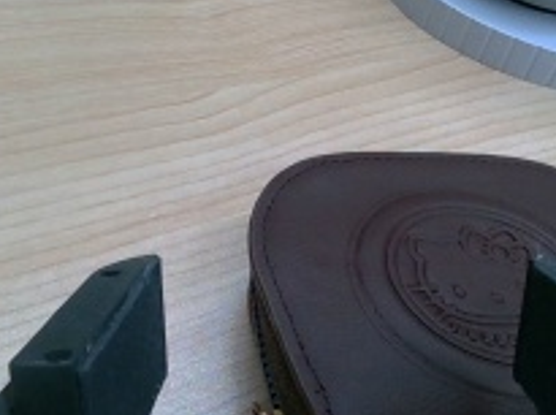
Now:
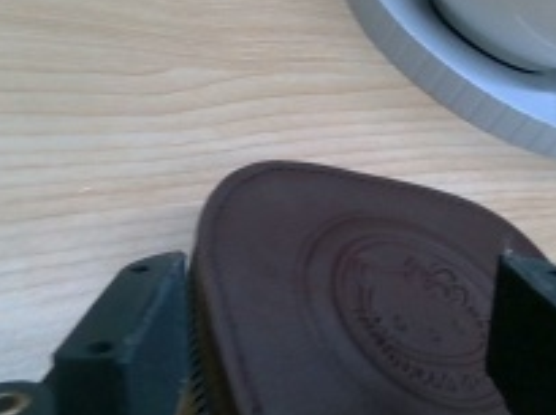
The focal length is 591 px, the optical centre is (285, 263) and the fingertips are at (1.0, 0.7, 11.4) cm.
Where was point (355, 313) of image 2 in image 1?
[410, 288]
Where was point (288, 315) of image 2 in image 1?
[343, 299]
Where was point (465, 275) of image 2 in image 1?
[526, 234]
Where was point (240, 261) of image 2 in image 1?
[291, 256]
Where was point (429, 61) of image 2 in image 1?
[474, 28]
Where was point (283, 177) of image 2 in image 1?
[328, 170]
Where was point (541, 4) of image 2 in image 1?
out of view
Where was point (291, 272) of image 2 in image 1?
[343, 258]
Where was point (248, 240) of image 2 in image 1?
[298, 234]
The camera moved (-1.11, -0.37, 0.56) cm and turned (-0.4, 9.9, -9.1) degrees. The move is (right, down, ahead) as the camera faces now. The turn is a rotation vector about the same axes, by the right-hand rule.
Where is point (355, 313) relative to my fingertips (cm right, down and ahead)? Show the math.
Same point in image 1: (410, 288)
Lens distortion: small
Corrected for the turn = (410, 288) rotated by (0.4, -9.9, 9.1) degrees = (301, 294)
Shift in x = 301 - 355 = -54 px
Pixels from centre = 301 - 285 = 16 px
Depth = (focal length · move right - pixels from centre · move ahead) / shift = (591 · (-1.11) - 16 · 0.56) / (-54) = (-656.01 - 8.96) / (-54) = -664.97 / (-54) = 12.3 cm
Right of the camera = (x - centre x) · depth / focal length = (355 - 285) · 12.3 / 591 = 1.5 cm
Down from the camera = (y - centre y) · depth / focal length = (313 - 263) · 12.3 / 591 = 1.0 cm
Offset = (right, down, depth) - fingertips = (1.5, 1.0, 12.3) - (1.0, 0.7, 11.4) = (0.5, 0.3, 0.9) cm
Would closing now pinch that exact spot? maybe
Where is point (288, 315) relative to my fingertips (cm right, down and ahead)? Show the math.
Same point in image 1: (343, 299)
Lens distortion: small
Corrected for the turn = (343, 299) rotated by (0.4, -9.9, 9.1) degrees = (235, 295)
Shift in x = 235 - 288 = -53 px
Pixels from centre = 235 - 285 = -50 px
Depth = (focal length · move right - pixels from centre · move ahead) / shift = (591 · (-1.11) - (-50) · 0.56) / (-53) = (-656.01 - (-28)) / (-53) = -628.01 / (-53) = 11.8 cm
Right of the camera = (x - centre x) · depth / focal length = (288 - 285) · 11.8 / 591 = 0.1 cm
Down from the camera = (y - centre y) · depth / focal length = (315 - 263) · 11.8 / 591 = 1.0 cm
Offset = (right, down, depth) - fingertips = (0.1, 1.0, 11.8) - (1.0, 0.7, 11.4) = (-0.9, 0.3, 0.4) cm
Would closing now pinch that exact spot? yes
